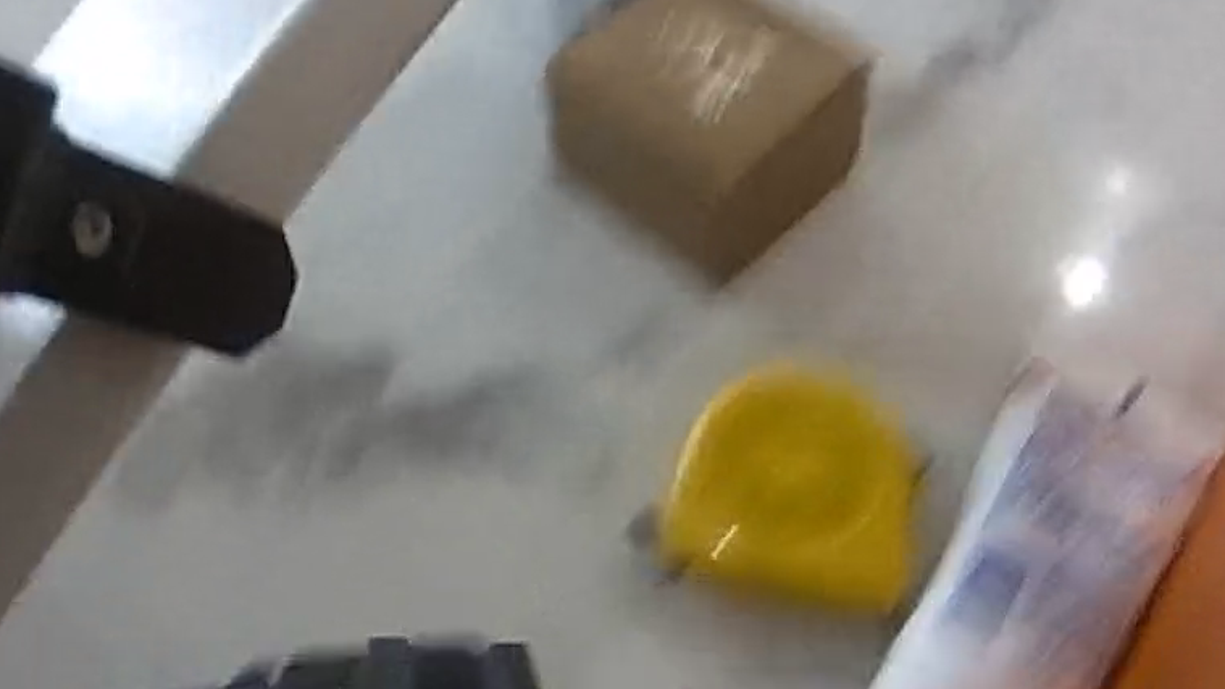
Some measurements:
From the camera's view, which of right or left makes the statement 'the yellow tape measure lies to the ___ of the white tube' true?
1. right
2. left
2.
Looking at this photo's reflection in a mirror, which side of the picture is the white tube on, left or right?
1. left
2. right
1.
